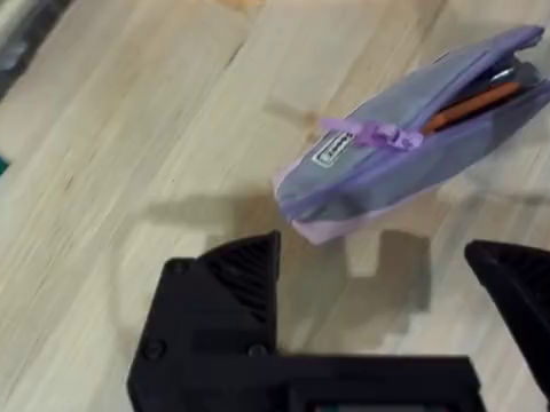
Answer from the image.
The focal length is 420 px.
**Question:** distance camera the surface at (288,223)
(Unit: cm)
**Answer:** 34.5

**Question:** For this image, determine the depth of the surface at (469,313). (Unit: cm)
**Answer:** 34.9

**Question:** Estimate how far from the lens the surface at (232,89) is. (Unit: cm)
**Answer:** 35.1

